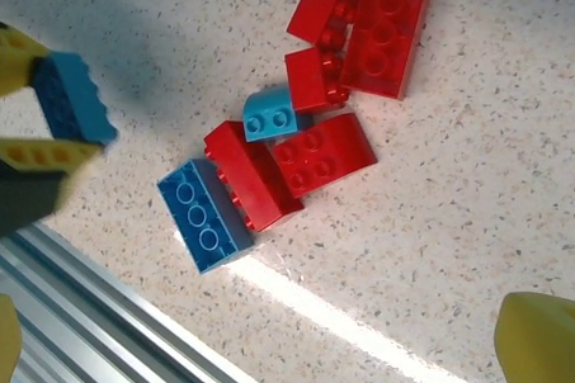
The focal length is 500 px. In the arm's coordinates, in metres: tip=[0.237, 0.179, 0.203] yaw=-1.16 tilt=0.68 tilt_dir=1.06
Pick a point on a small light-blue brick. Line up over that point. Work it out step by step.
Small light-blue brick: pixel (272, 113)
Where the gripper would land: (415, 217)
Error right in the image ≈ -0.069 m
Error up in the image ≈ 0.057 m
Image right, in the arm's axes = (cos(yaw), sin(yaw)) = (cos(-1.16), sin(-1.16)) = (0.399, -0.917)
Image up, in the arm's axes = (-sin(yaw), cos(yaw)) = (0.917, 0.399)
Move = error right × image right + error up × image up = -0.069 × (0.399, -0.917) + 0.057 × (0.917, 0.399) = (0.025, 0.086) m
New position = tip + move = (0.237, 0.179) + (0.025, 0.086) = (0.262, 0.265) m
Length of the move = √(0.025² + 0.086²) = 0.090 m
Already lined up (within 0.02 m)? 0.090 ≥ 0.02, so no
